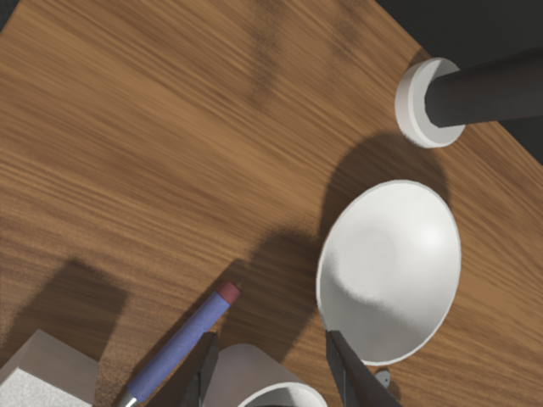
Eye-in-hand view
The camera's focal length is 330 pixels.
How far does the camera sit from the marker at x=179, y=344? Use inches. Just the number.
9.9
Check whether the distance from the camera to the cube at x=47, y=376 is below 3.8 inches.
no
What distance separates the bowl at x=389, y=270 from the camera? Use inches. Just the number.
13.7
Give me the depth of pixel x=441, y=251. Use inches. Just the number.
13.5
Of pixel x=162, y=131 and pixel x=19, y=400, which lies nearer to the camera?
pixel x=19, y=400
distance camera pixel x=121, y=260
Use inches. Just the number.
9.6
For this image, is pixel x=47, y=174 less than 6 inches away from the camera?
no
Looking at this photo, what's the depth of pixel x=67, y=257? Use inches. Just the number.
9.0
